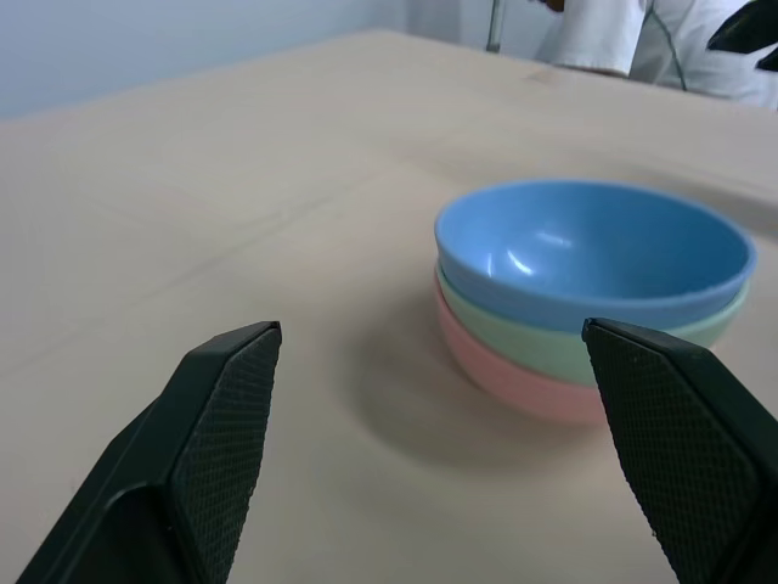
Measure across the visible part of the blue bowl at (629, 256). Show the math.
True size ≈ 13.8 cm
Edges: (439, 256), (755, 256)
Size in the image = 755 - 439 = 316 px
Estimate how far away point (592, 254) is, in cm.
27.5
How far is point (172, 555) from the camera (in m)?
0.060
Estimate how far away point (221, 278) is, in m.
0.313
